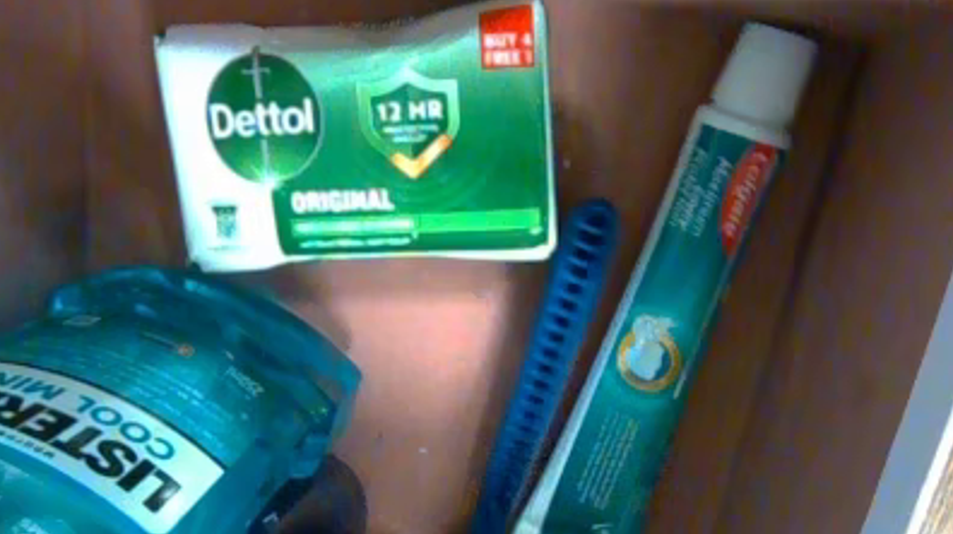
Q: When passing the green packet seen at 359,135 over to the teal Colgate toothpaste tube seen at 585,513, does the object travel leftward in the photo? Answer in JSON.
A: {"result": "no"}
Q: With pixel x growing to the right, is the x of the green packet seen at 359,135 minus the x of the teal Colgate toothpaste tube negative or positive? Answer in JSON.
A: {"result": "negative"}
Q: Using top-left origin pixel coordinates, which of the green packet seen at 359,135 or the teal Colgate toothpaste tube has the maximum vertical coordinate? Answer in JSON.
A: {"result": "the teal Colgate toothpaste tube"}
